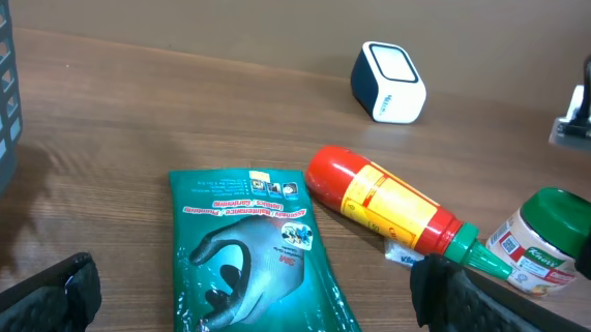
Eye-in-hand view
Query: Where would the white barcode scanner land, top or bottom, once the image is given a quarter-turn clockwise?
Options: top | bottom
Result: bottom
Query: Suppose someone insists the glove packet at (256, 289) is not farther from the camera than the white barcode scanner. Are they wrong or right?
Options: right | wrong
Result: right
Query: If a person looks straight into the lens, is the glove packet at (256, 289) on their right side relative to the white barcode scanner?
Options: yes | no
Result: yes
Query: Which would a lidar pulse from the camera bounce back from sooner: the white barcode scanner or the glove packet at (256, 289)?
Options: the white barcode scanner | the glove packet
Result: the glove packet
